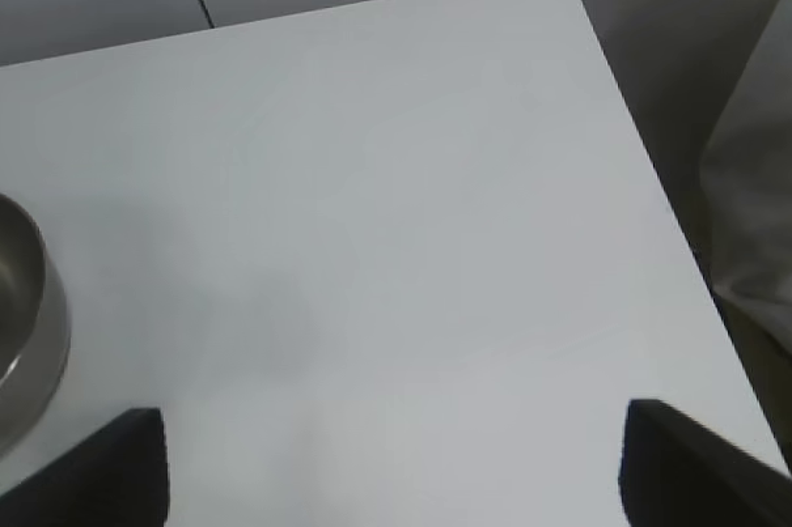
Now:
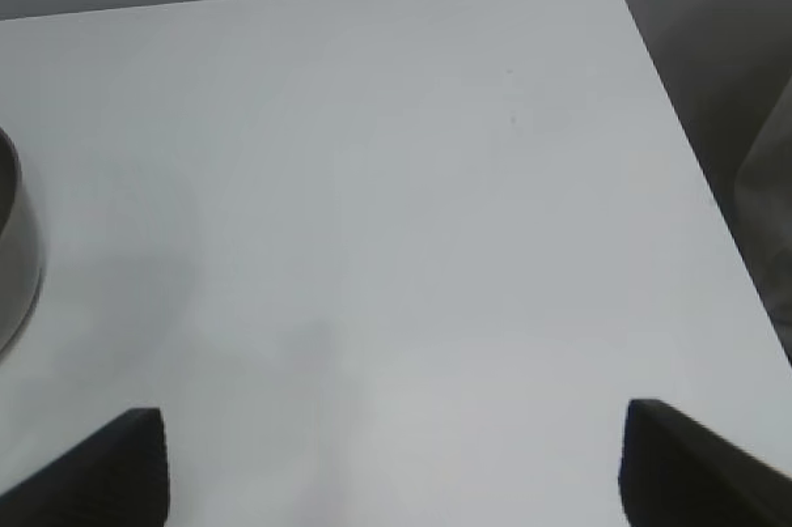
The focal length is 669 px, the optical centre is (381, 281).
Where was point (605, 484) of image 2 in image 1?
[576, 454]
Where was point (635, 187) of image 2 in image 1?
[598, 175]
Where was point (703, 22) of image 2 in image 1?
[661, 13]
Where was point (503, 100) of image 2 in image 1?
[470, 95]
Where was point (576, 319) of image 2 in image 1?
[545, 302]
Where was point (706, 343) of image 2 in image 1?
[667, 319]
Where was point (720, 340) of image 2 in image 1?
[680, 315]
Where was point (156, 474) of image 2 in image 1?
on the gripper
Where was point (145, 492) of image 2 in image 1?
on the gripper
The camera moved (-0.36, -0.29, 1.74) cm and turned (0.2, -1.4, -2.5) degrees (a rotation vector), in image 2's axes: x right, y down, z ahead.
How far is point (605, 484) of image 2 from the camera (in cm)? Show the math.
Match in image 1: (576, 454)
Lens distortion: small
Corrected for the turn = (576, 454) rotated by (-0.2, 1.4, 2.5) degrees = (586, 467)
Shift in x = 586 - 605 = -19 px
Pixels from centre = 586 - 381 = 205 px
Depth = (focal length * move right - pixels from centre * move ahead) / shift = (669 * (-0.36) - 205 * 1.74) / (-19) = (-240.84 - 356.7) / (-19) = -597.54 / (-19) = 31.4 cm
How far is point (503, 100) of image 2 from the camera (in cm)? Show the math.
Match in image 1: (470, 95)
Lens distortion: small
Corrected for the turn = (470, 95) rotated by (-0.2, 1.4, 2.5) degrees = (495, 101)
Shift in x = 495 - 503 = -8 px, too small to triangulate
Depth: about 50.1 cm
